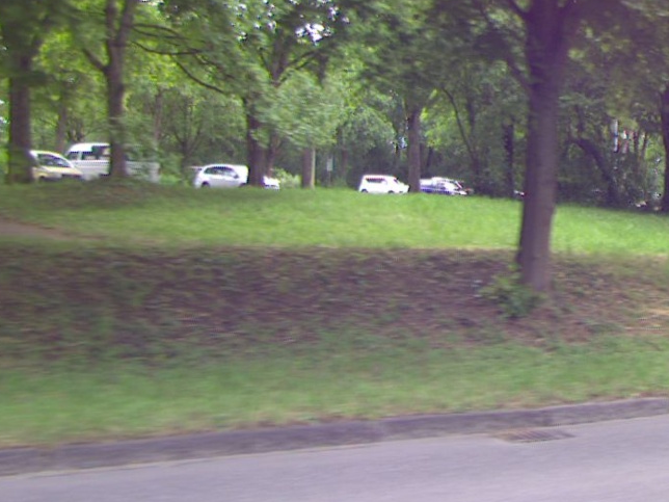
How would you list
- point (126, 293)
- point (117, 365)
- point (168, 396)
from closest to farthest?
1. point (168, 396)
2. point (117, 365)
3. point (126, 293)

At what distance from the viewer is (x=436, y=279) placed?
43.2ft

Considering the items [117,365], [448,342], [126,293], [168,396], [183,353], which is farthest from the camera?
[126,293]

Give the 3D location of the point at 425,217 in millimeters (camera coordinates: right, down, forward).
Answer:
(1933, -664, 21432)

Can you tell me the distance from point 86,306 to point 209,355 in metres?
2.07

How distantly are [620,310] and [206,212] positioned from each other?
31.9 feet

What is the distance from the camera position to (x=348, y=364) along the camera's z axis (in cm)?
976

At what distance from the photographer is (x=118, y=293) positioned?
38.3 ft

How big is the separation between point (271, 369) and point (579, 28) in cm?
676

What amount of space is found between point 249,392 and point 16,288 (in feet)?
13.6

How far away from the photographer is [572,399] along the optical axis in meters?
8.68

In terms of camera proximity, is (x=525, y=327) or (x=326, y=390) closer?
(x=326, y=390)

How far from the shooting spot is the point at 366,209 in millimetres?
22057

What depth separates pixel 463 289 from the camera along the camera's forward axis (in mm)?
12793

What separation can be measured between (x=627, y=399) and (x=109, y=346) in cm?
488

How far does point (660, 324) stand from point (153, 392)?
6.63m

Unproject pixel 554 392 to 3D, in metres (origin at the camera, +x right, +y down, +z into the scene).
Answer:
(1.90, 1.18, 8.70)

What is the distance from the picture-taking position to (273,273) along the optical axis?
12.6m

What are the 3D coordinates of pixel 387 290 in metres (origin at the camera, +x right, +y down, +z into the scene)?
(0.67, 0.45, 12.48)

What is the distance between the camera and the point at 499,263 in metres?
13.9

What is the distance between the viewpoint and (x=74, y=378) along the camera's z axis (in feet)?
29.0

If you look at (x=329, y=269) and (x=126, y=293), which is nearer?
(x=126, y=293)

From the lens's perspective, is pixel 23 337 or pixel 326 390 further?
pixel 23 337
